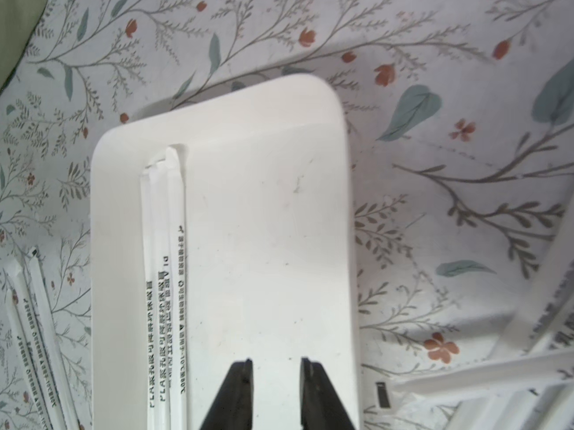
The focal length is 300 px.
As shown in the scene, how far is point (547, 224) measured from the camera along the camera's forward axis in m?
0.137

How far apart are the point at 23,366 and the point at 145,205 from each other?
25.4cm

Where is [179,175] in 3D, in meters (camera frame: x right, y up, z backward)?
(-0.082, 0.028, -0.222)

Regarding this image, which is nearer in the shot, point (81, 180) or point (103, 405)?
point (103, 405)

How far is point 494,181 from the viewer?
5.72 inches

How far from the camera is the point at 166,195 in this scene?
224mm

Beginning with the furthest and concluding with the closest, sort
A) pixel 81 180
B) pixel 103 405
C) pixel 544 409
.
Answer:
pixel 81 180 → pixel 103 405 → pixel 544 409

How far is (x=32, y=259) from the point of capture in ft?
1.045

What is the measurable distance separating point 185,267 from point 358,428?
0.484 ft

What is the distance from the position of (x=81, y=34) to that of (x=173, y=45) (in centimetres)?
13.5

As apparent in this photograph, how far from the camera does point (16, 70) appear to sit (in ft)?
1.130

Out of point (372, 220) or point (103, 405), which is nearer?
point (372, 220)

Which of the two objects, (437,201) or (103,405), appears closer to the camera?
(437,201)

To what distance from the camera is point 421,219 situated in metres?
0.158

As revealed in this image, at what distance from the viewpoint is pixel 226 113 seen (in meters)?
0.178

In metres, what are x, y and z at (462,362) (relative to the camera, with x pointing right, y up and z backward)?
(0.086, -0.068, -0.150)

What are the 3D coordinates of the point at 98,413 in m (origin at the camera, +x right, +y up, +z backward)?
(-0.133, -0.130, -0.202)

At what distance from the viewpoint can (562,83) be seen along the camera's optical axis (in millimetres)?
136

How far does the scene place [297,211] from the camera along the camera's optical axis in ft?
0.609

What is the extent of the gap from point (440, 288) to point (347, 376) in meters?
0.069

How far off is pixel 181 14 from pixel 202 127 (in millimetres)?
105

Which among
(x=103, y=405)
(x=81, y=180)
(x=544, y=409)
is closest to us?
(x=544, y=409)

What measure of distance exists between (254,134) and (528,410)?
0.195 m
